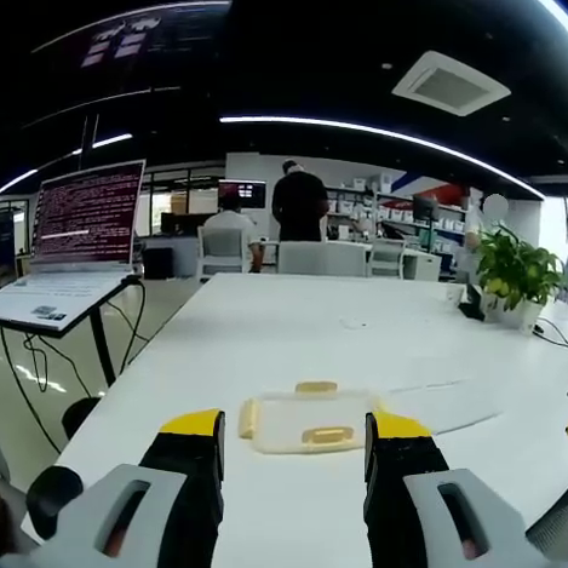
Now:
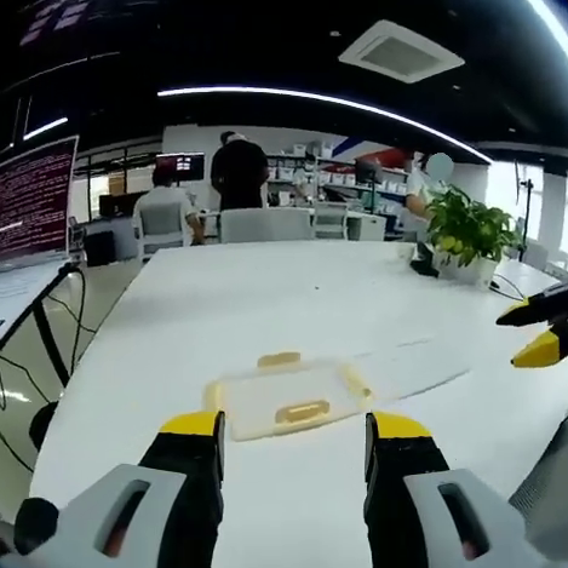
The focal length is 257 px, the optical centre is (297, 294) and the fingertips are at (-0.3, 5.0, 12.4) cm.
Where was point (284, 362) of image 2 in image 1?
[320, 390]
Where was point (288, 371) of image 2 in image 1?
[323, 398]
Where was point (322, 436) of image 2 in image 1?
[346, 460]
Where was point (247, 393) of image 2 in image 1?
[280, 413]
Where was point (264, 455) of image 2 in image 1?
[289, 471]
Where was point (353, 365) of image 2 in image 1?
[383, 398]
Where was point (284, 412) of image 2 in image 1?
[310, 433]
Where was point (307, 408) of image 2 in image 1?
[331, 432]
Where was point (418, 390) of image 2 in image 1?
[446, 429]
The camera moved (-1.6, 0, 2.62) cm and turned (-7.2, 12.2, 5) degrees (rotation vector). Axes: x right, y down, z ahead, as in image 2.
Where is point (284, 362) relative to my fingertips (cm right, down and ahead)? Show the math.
Match in image 1: (320, 390)
Lens distortion: too large to triangulate
Depth by eye ≈ 33.5 cm
Right of the camera ≈ -1.7 cm
Down from the camera ≈ 9.1 cm
From the fingertips = (right, down, depth) − fingertips = (-1.7, 9.1, 33.5) − (-0.3, 5.0, 12.4) = (-1.4, 4.1, 21.1) cm
Between the fingers? no
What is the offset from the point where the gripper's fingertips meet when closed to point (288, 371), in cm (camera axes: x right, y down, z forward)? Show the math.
Match in image 1: (323, 398)
Lens distortion: too large to triangulate
Depth by eye ≈ 35.2 cm
Right of the camera ≈ -1.2 cm
Down from the camera ≈ 10.8 cm
From the fingertips = (right, down, depth) − fingertips = (-1.2, 10.8, 35.2) − (-0.3, 5.0, 12.4) = (-0.9, 5.8, 22.8) cm
Between the fingers? no
